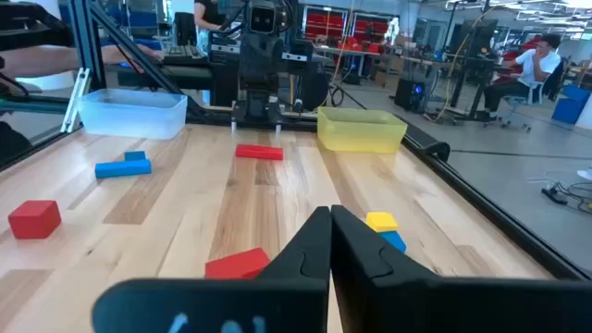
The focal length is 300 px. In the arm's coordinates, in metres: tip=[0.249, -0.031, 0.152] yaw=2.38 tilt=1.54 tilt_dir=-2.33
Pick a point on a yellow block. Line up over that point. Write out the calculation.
Yellow block: pixel (381, 221)
Where the gripper would land: below the picture
Gap right in the picture ≈ 0.103 m
Gap up in the picture ≈ 0.227 m
Picture right, in the arm's axes = (cos(yaw), sin(yaw)) = (cos(2.38), sin(2.38)) = (-0.724, 0.690)
Picture up, in the arm's axes = (-sin(yaw), cos(yaw)) = (-0.690, -0.724)
Move = gap right · picture right + gap up · picture up = 0.103 · (-0.724, 0.690) + 0.227 · (-0.690, -0.724) = (-0.231, -0.093) m
Goal = tip + move = (0.249, -0.031) + (-0.231, -0.093) = (0.018, -0.124) m
Distance to move = √((-0.231)² + (-0.093)²) = 0.249 m
Lined up already (within 0.02 m)? 0.249 ≥ 0.02, so no
